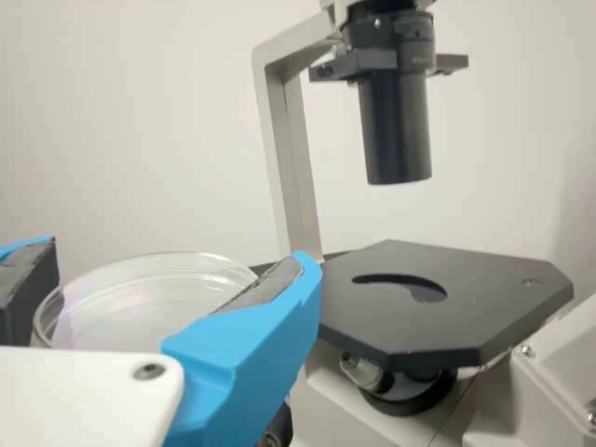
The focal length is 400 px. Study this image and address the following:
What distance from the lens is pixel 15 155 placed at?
1059 mm

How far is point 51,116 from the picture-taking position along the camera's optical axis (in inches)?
40.25

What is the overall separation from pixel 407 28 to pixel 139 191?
931 millimetres

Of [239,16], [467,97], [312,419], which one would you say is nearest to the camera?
[312,419]

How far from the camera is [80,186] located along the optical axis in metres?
1.070

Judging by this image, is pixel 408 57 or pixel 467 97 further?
pixel 467 97

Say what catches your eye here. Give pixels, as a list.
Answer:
- petri dish (141, 298)

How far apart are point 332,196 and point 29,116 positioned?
0.785 metres

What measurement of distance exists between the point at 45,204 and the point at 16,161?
0.127 meters

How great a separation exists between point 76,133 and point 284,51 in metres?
0.860

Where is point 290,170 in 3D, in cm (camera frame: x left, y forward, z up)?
(0.9, 41.9, 5.4)

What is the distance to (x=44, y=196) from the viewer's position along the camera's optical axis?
1087 mm

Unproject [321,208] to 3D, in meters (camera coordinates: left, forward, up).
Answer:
(-0.054, 0.945, 0.034)

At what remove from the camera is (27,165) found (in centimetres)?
106.6

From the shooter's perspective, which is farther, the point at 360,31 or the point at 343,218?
the point at 343,218

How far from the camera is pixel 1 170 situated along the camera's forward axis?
3.523ft

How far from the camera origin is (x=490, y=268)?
332mm

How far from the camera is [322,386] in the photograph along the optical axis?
1.210 ft
